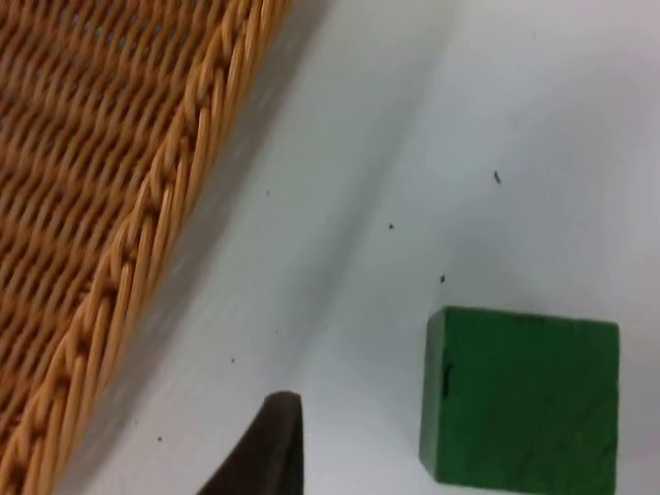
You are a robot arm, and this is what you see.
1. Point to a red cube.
no red cube in view
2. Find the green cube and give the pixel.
(521, 398)
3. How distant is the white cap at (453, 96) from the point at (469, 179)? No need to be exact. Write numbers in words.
not in frame
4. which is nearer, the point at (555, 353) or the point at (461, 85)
the point at (555, 353)
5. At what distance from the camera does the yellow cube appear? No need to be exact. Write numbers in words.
yellow cube not visible
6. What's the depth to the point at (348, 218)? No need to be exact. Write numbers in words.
twenty-four centimetres
